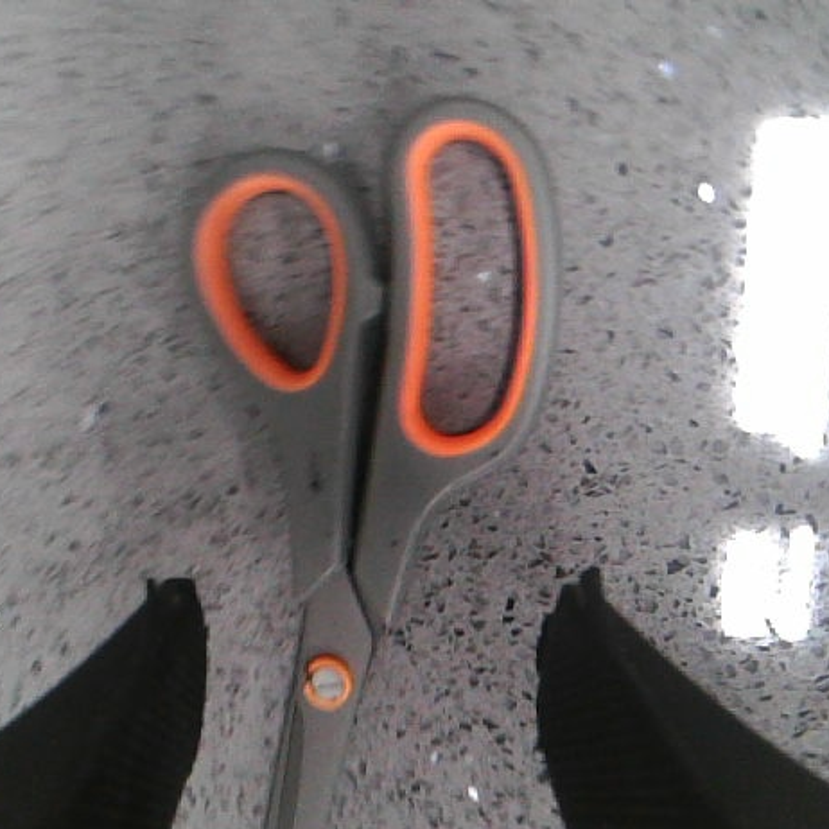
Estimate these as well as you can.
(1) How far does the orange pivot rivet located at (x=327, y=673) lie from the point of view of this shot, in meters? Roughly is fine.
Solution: 0.19 m
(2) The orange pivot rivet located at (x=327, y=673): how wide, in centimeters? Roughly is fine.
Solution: 1 cm
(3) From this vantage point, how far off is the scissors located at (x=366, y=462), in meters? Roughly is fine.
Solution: 0.18 m
